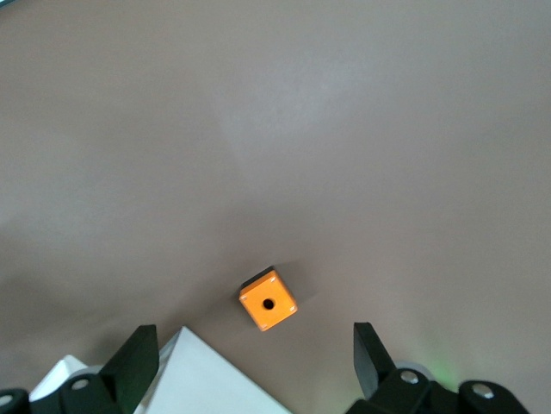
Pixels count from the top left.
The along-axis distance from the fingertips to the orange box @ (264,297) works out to 401 mm.
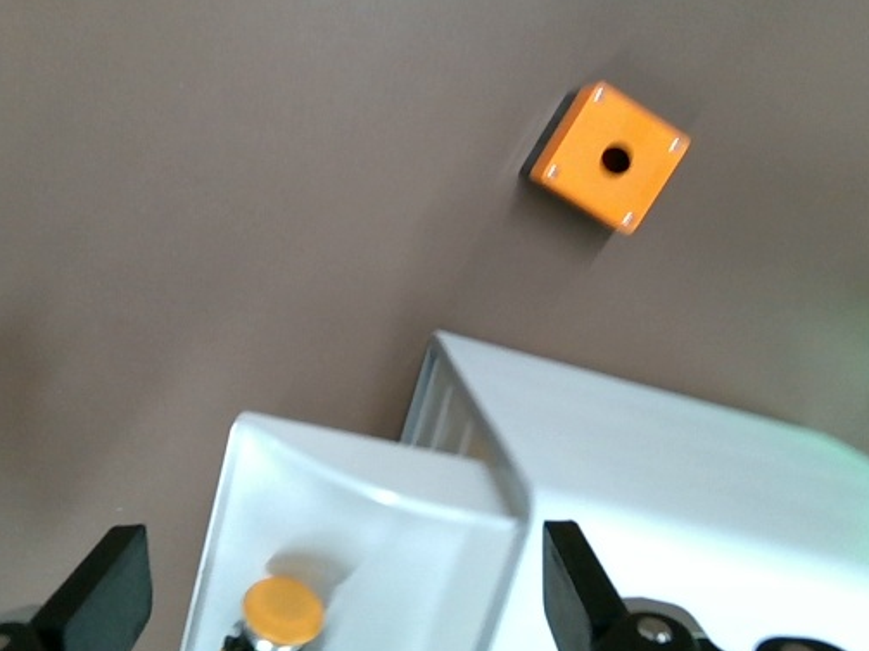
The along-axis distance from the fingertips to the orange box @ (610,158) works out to 301 mm.
